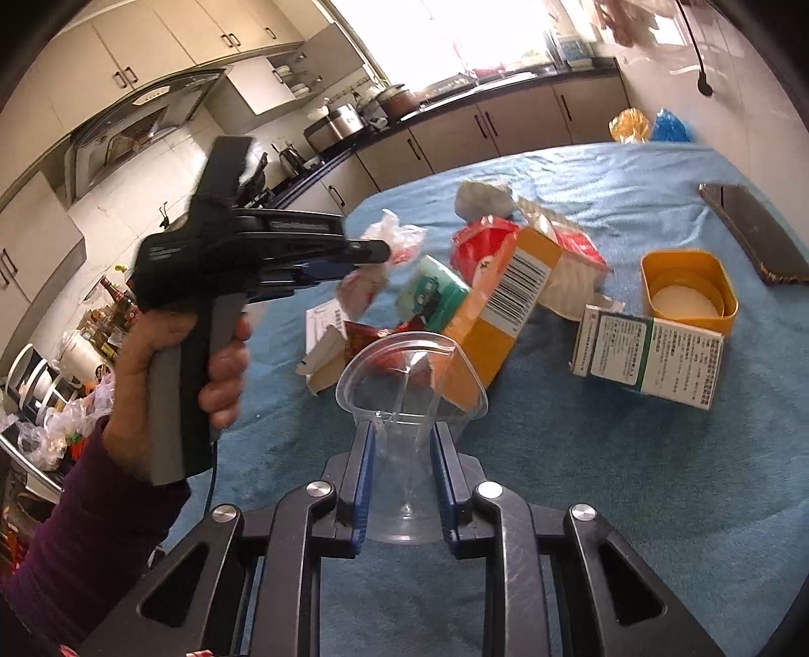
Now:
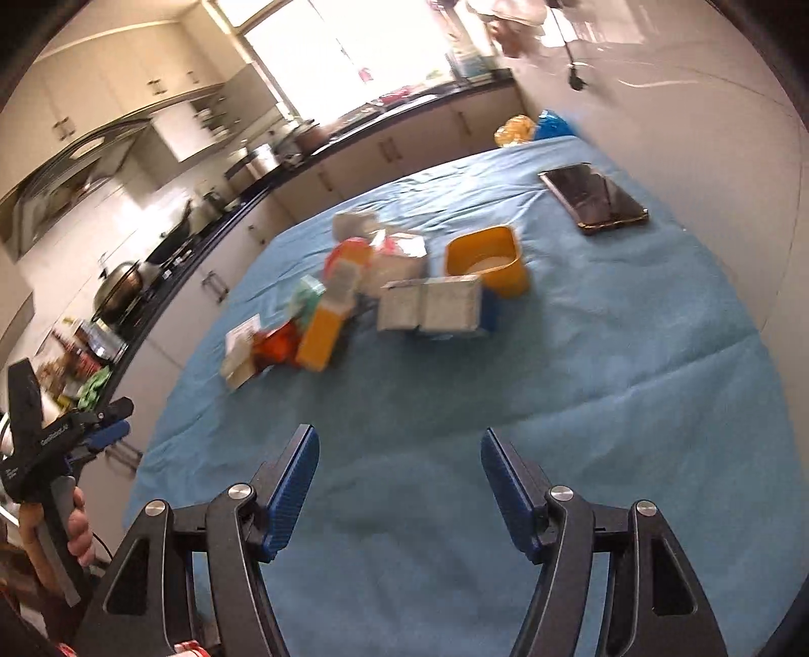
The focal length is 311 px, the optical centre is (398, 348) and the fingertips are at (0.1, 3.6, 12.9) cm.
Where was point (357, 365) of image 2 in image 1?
[512, 411]
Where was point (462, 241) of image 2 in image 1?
[658, 260]
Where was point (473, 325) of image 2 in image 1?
[709, 401]
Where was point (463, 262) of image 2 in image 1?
[653, 286]
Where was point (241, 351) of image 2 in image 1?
[332, 345]
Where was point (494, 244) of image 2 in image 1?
[693, 273]
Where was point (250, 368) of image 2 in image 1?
[339, 369]
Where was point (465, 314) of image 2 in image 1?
[703, 383]
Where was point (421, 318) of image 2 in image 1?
[641, 374]
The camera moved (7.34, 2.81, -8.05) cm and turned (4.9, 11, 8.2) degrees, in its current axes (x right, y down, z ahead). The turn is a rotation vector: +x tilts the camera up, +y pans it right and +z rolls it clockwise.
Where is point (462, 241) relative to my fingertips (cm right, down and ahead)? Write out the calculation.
Same point in image 1: (658, 260)
Lens distortion: too large to triangulate
Estimated depth ≈ 25.7 cm
Right of the camera ≈ 5.7 cm
Down from the camera ≈ -9.4 cm
From the fingertips = (right, down, depth) − fingertips = (5.7, -9.4, 25.7) − (0.1, 3.6, 12.9) = (5.6, -13.0, 12.8) cm
Is that point where the fingertips would close? no
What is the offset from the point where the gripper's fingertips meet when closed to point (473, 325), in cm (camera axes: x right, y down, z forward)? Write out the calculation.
Same point in image 1: (709, 401)
Lens distortion: too large to triangulate
Estimated depth ≈ 18.5 cm
Right of the camera = (x − centre x) × depth / focal length = (473 − 398) × 18.5 / 311 = 4.5 cm
Down from the camera = (y − centre y) × depth / focal length = (325 − 348) × 18.5 / 311 = -1.4 cm
From the fingertips = (right, down, depth) − fingertips = (4.5, -1.4, 18.5) − (0.1, 3.6, 12.9) = (4.4, -5.0, 5.6) cm
Is that point where the fingertips would close? no
